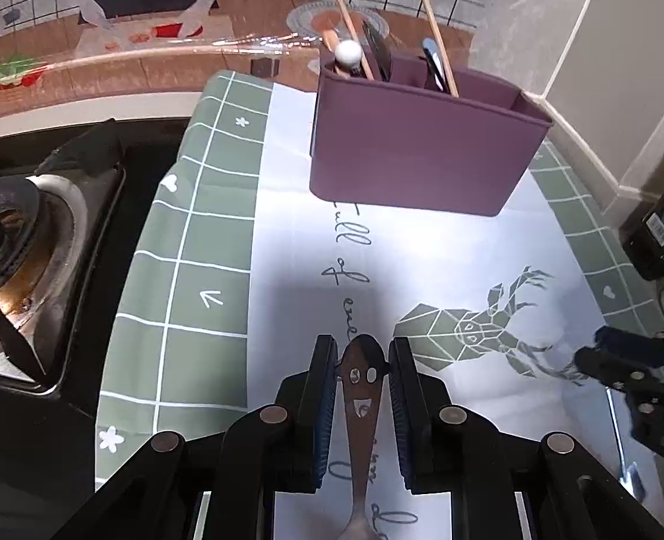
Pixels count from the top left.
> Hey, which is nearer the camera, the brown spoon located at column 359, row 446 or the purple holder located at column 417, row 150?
Closer: the brown spoon
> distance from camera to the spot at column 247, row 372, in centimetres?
19.4 centimetres, roughly.
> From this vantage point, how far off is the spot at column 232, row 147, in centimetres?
I'd say 29.8 centimetres.
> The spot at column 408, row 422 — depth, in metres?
Around 0.081 metres.
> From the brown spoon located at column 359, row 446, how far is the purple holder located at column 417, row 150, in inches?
It's about 8.1 inches.
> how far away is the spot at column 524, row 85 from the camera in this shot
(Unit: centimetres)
It's roughly 40.4 centimetres from the lens.
